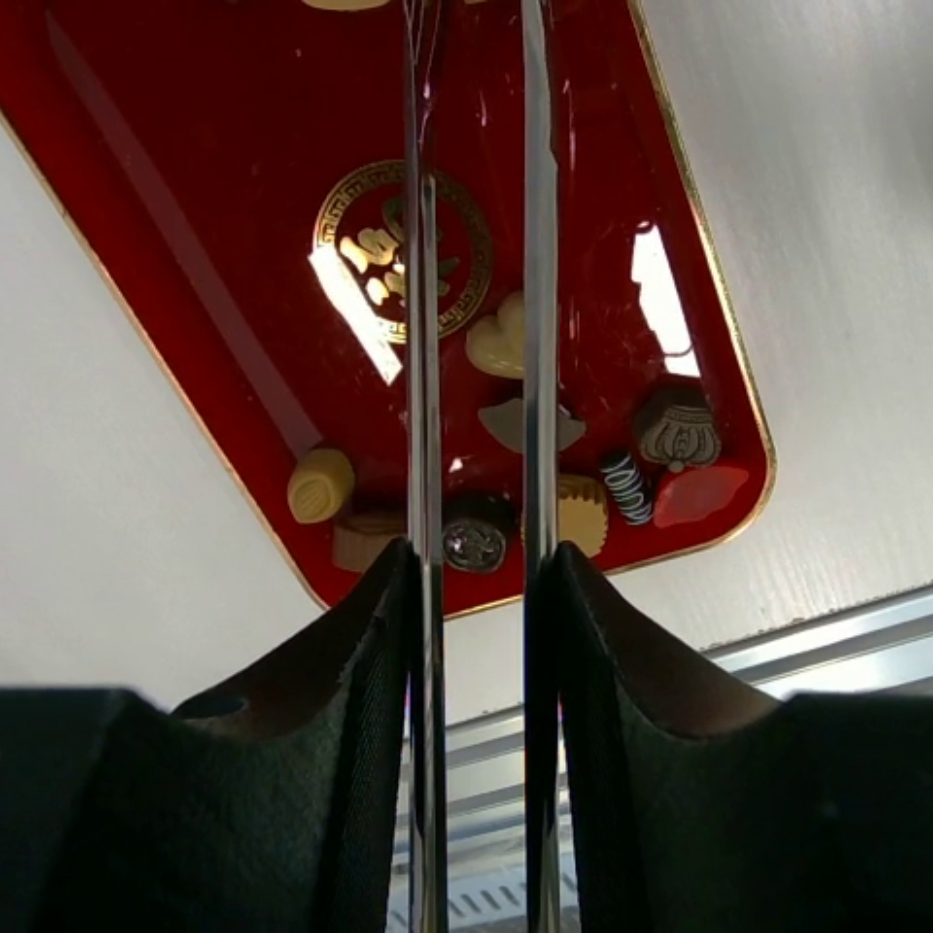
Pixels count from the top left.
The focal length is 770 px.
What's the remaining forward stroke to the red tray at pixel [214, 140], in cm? Estimated 13.5 cm.
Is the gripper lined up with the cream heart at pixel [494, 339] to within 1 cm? No
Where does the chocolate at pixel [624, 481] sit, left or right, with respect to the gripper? It's right for the chocolate at pixel [624, 481].
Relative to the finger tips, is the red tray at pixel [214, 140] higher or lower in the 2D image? In the 2D image, the red tray at pixel [214, 140] appears higher than the finger tips.
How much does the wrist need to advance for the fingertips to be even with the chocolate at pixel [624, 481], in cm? About 7.5 cm along the axis.
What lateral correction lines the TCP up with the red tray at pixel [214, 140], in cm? Should be 7.9 cm left.
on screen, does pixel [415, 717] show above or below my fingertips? In the picture, pixel [415, 717] is below the fingertips.
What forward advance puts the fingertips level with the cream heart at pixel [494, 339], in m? I'd say 0.096 m.
